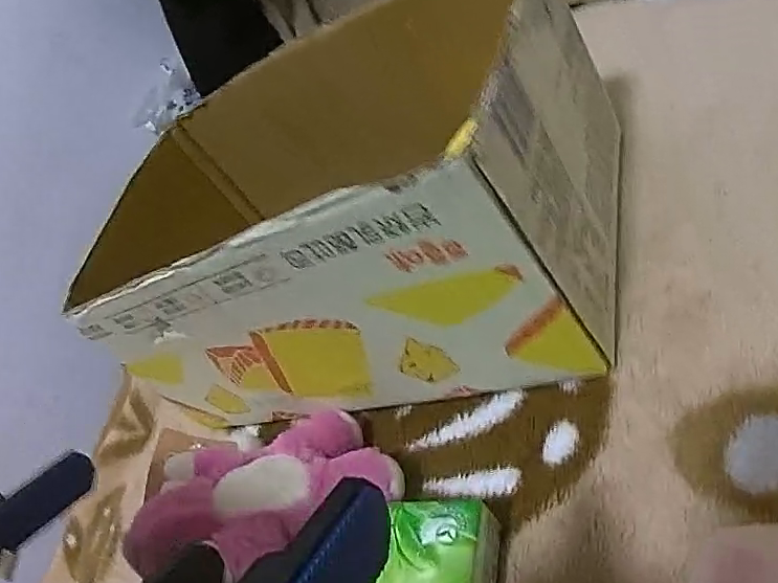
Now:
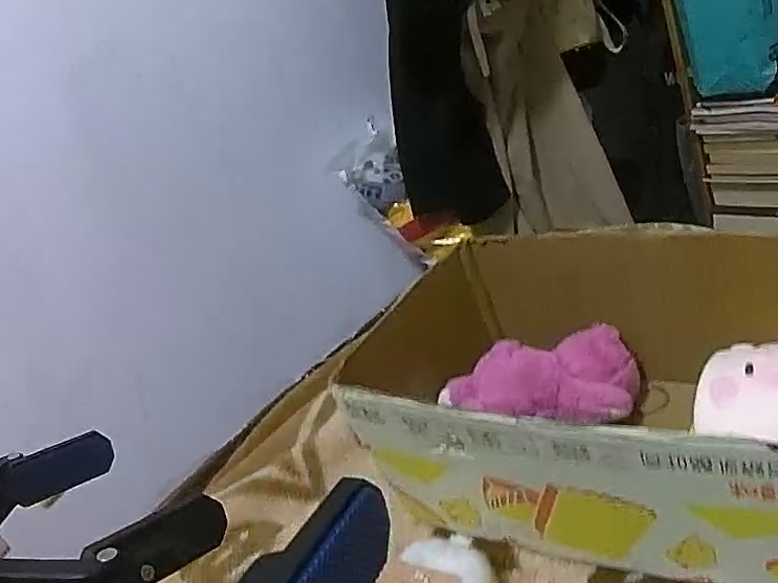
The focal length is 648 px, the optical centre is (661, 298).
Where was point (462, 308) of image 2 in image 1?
[202, 193]
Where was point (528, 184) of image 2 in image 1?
hidden
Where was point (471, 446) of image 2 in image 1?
[171, 320]
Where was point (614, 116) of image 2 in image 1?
out of view
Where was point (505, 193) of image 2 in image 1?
hidden
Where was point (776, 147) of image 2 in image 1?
out of view
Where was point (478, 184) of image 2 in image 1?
hidden
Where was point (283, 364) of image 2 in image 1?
hidden
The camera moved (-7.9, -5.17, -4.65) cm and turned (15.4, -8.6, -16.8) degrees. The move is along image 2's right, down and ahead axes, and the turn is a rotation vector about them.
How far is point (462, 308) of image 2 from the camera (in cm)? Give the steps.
In image 1: (202, 193)
Lens distortion: too large to triangulate
Depth ~ 39.8 cm
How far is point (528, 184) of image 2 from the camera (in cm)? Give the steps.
In image 1: hidden, so can't triangulate
Depth ~ 121.5 cm
